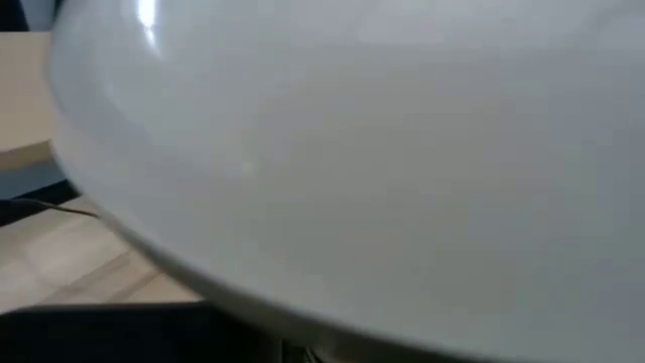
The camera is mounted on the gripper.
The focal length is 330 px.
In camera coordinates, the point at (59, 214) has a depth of forty centimetres.
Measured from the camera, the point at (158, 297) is thirty-three centimetres away.
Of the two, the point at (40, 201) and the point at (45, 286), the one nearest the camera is the point at (45, 286).
